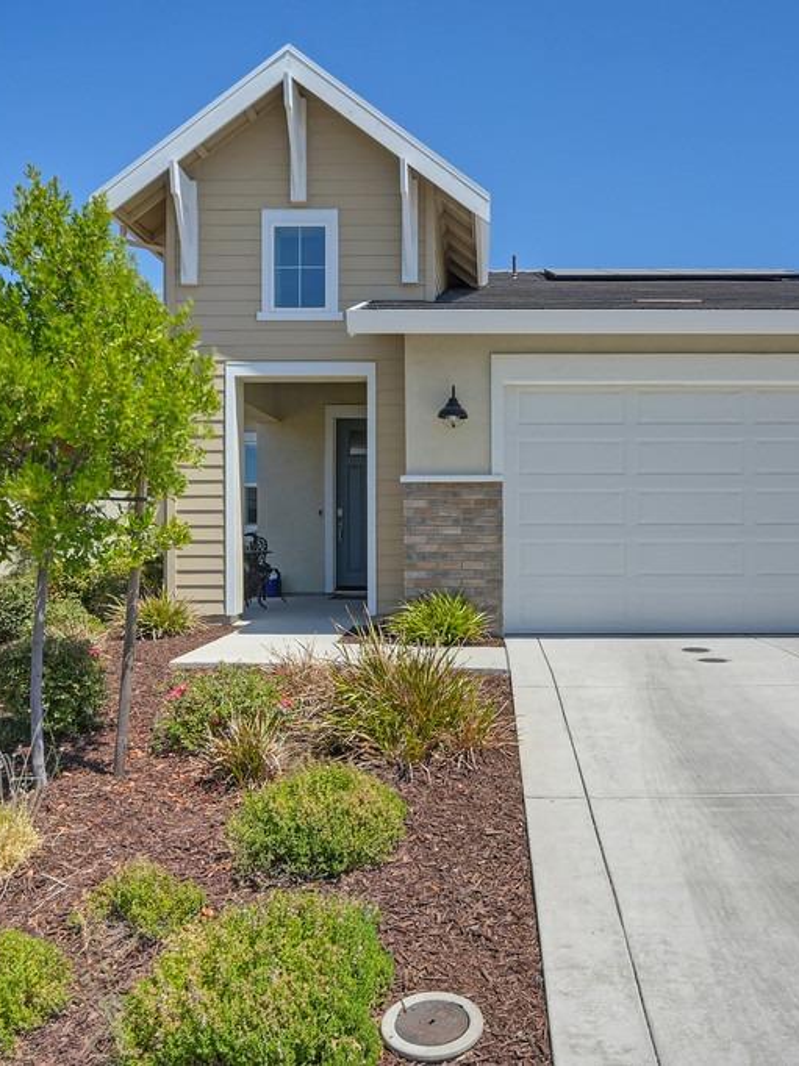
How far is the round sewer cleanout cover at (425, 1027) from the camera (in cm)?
294.7
